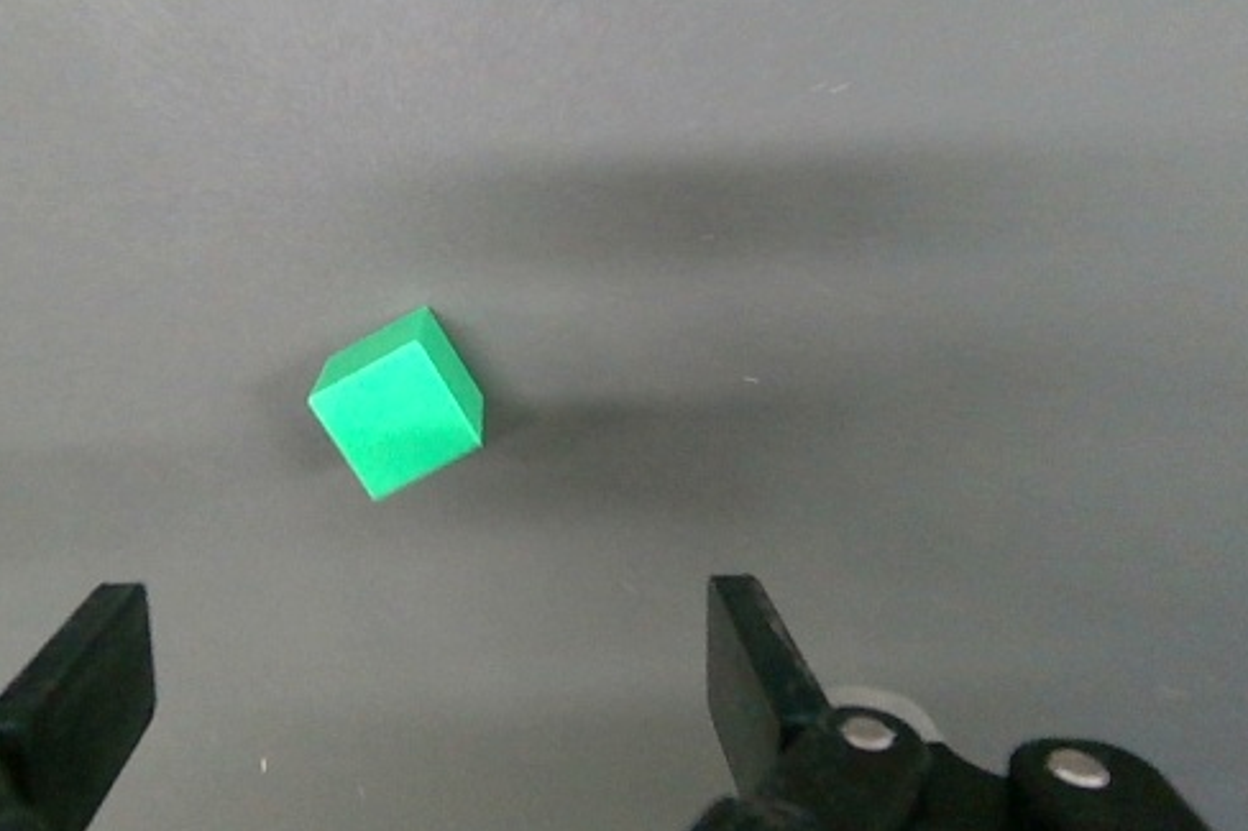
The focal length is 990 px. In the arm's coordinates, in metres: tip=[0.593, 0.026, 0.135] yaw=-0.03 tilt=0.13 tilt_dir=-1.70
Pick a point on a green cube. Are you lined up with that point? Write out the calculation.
Green cube: at (395, 397)
Where the gripper would land: (462, 421)
Error right in the picture ~ -0.017 m
Error up in the picture ~ 0.006 m
Picture right, in the arm's axes = (cos(yaw), sin(yaw)) = (cos(-0.03), sin(-0.03)) = (1.000, -0.030)
Picture up, in the arm's axes = (-sin(yaw), cos(yaw)) = (0.030, 1.000)
Move = error right * picture right + error up * picture up = -0.017 * (1.000, -0.030) + 0.006 * (0.030, 1.000) = (-0.017, 0.007) m
Target = tip + move = (0.593, 0.026) + (-0.017, 0.007) = (0.576, 0.033) m
Distance to move = sqrt((-0.017)**2 + 0.007**2) = 0.018 m
Lined up (within 0.02 m)? 0.018 < 0.02, so yes
